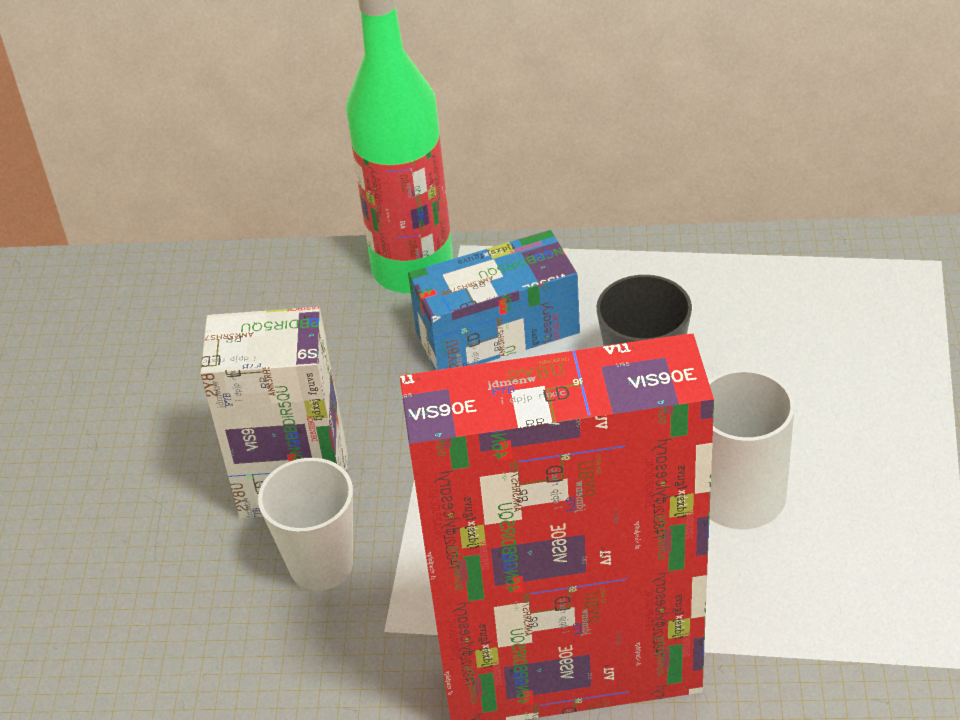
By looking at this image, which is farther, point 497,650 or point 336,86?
point 336,86

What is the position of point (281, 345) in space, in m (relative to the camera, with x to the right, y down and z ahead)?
(-0.148, -0.011, 1.290)

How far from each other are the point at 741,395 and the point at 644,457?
30.7cm

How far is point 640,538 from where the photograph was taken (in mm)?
1116

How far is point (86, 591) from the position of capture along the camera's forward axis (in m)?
1.359

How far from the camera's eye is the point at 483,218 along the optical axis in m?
1.972

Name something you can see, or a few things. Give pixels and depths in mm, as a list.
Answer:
- box [495, 302]: 1454 mm

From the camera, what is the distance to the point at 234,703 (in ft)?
4.190

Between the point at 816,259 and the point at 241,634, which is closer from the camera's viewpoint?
the point at 241,634

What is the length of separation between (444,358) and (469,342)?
2.5cm

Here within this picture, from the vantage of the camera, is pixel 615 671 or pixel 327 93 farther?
pixel 327 93

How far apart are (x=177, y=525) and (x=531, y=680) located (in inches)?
13.68

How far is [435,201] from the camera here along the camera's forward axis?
150.9 cm

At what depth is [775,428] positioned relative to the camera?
1.354 metres

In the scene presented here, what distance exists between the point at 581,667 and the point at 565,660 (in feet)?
0.052

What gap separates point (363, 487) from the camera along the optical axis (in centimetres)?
141.3

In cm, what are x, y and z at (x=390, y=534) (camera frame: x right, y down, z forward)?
(-7.1, 13.9, 137.7)

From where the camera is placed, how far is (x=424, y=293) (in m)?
1.461
